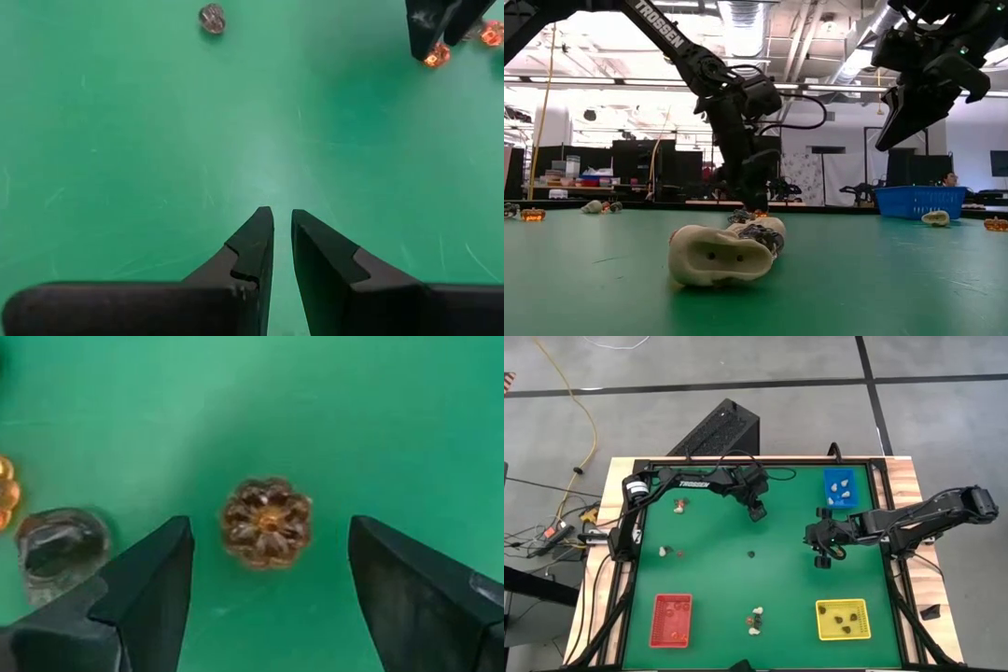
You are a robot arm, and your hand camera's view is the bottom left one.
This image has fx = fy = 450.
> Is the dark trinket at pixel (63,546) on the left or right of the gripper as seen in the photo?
For the dark trinket at pixel (63,546), it's left.
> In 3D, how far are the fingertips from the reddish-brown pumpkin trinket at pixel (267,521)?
0.5 cm.
